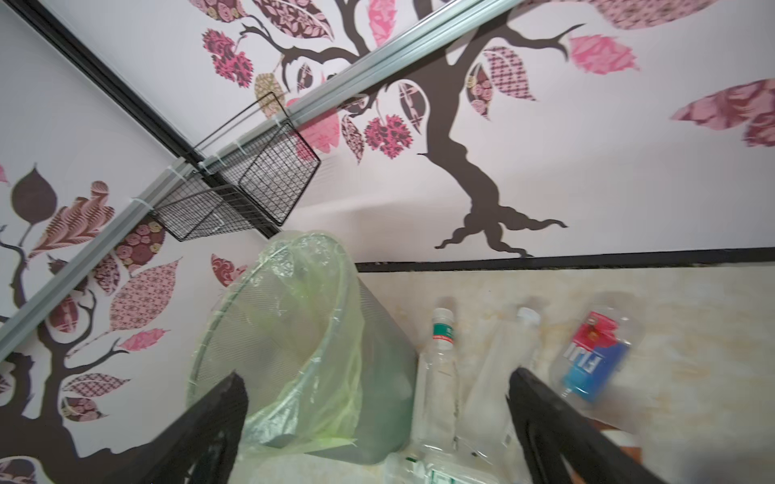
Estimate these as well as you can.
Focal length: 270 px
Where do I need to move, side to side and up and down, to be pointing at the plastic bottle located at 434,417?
8.7 centimetres right; 31.7 centimetres down
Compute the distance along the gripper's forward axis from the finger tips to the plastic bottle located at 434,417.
17.4 centimetres
